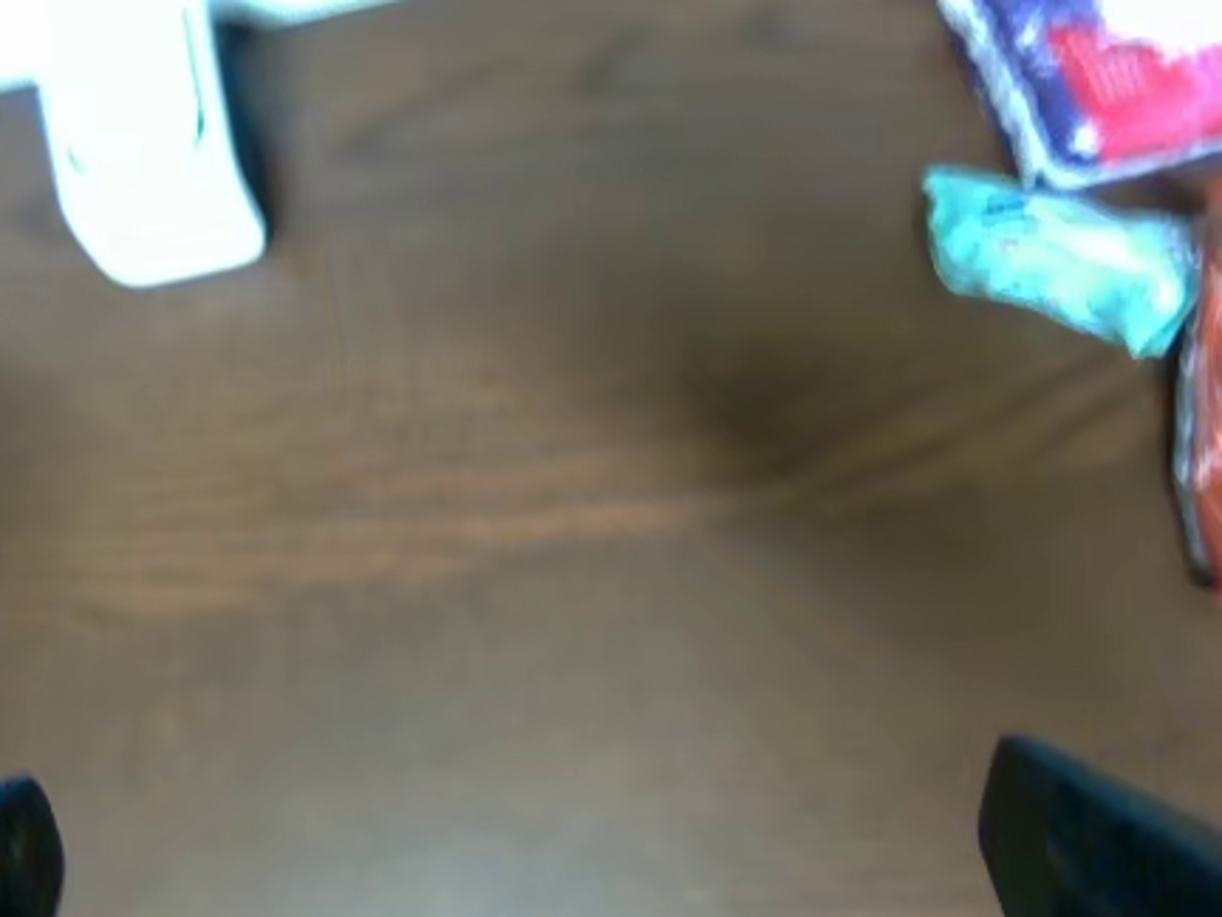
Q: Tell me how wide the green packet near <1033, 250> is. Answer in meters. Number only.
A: 0.050
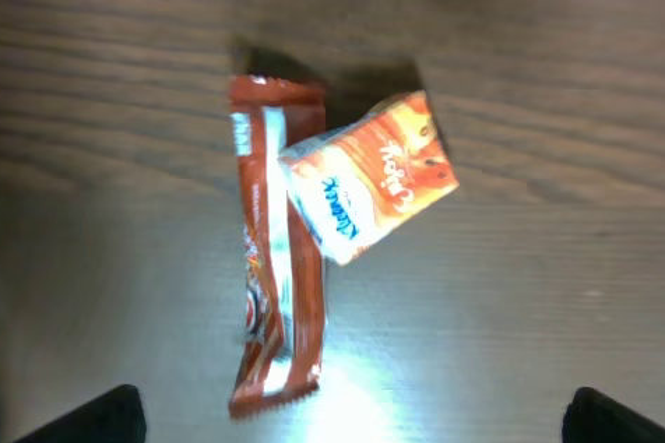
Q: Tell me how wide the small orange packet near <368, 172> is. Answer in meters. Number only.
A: 0.049
